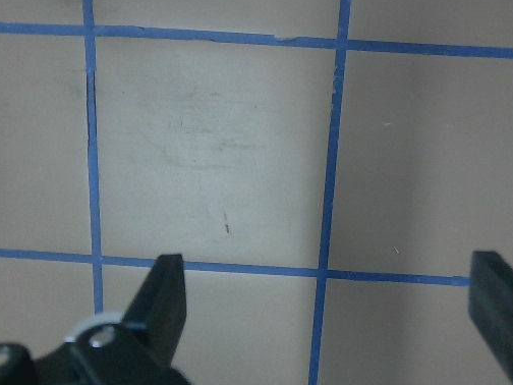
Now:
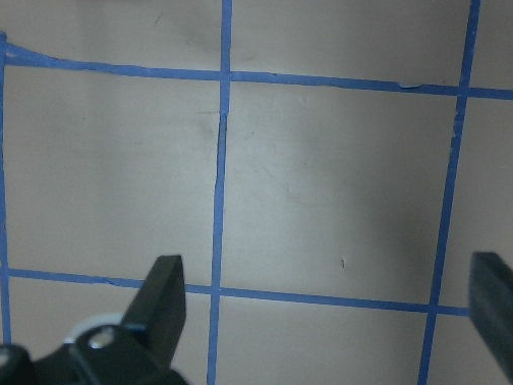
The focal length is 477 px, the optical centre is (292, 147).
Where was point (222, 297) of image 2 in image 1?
[104, 266]
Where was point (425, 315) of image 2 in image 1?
[315, 279]
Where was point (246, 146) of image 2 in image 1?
[117, 106]
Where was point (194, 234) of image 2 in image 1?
[70, 201]
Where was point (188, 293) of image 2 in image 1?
[69, 263]
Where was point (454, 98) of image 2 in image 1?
[332, 51]
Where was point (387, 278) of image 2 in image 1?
[274, 243]
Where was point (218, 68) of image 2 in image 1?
[81, 22]
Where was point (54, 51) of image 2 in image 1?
out of view
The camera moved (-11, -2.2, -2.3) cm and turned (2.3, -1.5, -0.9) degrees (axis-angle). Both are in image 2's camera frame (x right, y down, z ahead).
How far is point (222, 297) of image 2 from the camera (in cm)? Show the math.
Same point in image 1: (104, 266)
Lens distortion: small
With the camera's turn undone = (104, 266) rotated by (-2.3, 1.5, 0.9) degrees = (114, 282)
Parallax in x = 114 - 222 = -108 px
Pixels from centre = 114 - 292 = -178 px
Depth = (focal length * move right - pixels from centre * move ahead) / parallax = (477 * (-11) - (-178) * (-2.3)) / (-108) = (-5247 - 409.4) / (-108) = -5656.4 / (-108) = 52.4 cm
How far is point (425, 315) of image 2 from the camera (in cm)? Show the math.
Same point in image 1: (315, 279)
Lens distortion: small
With the camera's turn undone = (315, 279) rotated by (-2.3, 1.5, 0.9) degrees = (326, 301)
Parallax in x = 326 - 425 = -99 px
Pixels from centre = 326 - 292 = 34 px
Depth = (focal length * move right - pixels from centre * move ahead) / parallax = (477 * (-11) - 34 * (-2.3)) / (-99) = (-5247 - (-78.2)) / (-99) = -5168.8 / (-99) = 52.2 cm
